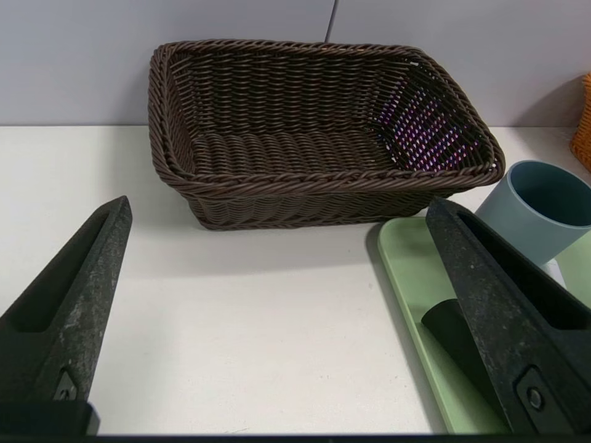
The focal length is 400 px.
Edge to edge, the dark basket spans nineteen centimetres.
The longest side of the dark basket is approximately thirty centimetres.
